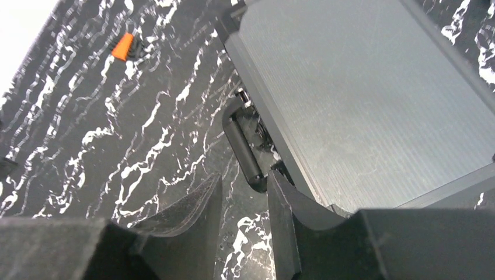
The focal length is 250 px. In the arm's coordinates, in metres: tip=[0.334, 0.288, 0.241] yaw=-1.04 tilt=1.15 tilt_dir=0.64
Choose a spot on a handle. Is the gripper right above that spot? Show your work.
Handle: pixel (248, 163)
Going straight down, the gripper lands at: (282, 195)
Offset right in the picture ~ -0.043 m
Offset up in the picture ~ 0.044 m
Picture right, in the arm's axes = (cos(yaw), sin(yaw)) = (cos(-1.04), sin(-1.04)) = (0.506, -0.862)
Picture up, in the arm's axes = (-sin(yaw), cos(yaw)) = (0.862, 0.506)
Move = offset right * picture right + offset up * picture up = -0.043 * (0.506, -0.862) + 0.044 * (0.862, 0.506) = (0.016, 0.059) m
New position = tip + move = (0.334, 0.288) + (0.016, 0.059) = (0.350, 0.347) m
Length of the move = sqrt(0.016**2 + 0.059**2) = 0.061 m
Lined up (within 0.02 m)? 0.061 >= 0.02, so no
